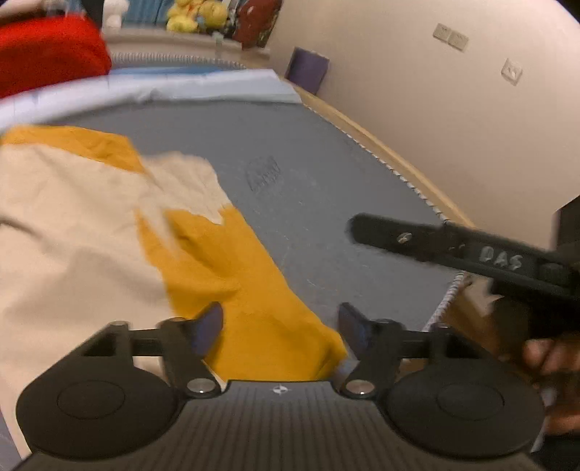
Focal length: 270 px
- depth separation the spot at pixel (385,337) to the spot at pixel (359,276): 33.1 cm
